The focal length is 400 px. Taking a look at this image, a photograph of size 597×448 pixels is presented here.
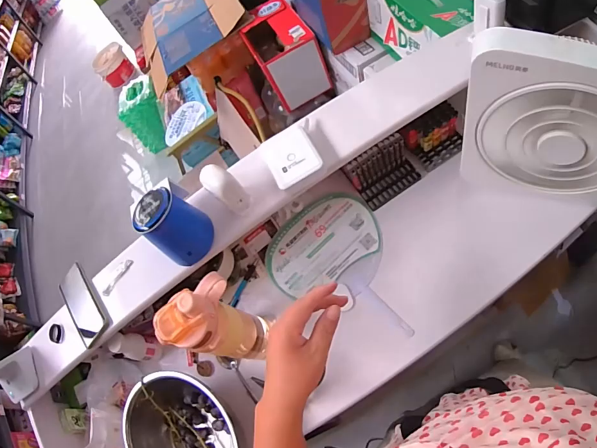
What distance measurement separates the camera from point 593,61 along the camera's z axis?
341 mm

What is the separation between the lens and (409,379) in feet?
4.06

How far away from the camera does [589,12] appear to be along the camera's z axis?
0.52 m

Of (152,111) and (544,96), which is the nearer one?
(544,96)

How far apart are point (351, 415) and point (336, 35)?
112.8cm

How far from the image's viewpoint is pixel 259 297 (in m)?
0.72

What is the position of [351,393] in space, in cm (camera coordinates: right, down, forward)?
(7.7, 28.5, 62.0)

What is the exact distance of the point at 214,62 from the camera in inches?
50.19

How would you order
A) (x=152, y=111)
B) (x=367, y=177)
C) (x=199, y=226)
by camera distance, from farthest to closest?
(x=152, y=111) > (x=367, y=177) > (x=199, y=226)

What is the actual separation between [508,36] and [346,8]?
595 mm

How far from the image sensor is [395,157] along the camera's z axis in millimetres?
703

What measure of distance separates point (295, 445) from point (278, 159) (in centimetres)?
39.3

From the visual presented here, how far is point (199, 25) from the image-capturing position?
3.865 ft

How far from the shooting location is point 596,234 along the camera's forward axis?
3.147 feet

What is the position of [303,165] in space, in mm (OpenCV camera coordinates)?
(6, -85, 569)

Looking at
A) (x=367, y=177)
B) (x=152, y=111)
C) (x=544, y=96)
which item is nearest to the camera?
(x=544, y=96)

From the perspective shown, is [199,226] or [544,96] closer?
[544,96]

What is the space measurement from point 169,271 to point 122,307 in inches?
4.40

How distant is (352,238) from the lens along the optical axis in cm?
71.7

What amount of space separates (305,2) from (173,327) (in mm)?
868

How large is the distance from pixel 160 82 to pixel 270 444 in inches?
46.06

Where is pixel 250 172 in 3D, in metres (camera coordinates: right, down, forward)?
(-0.075, -0.077, 0.603)
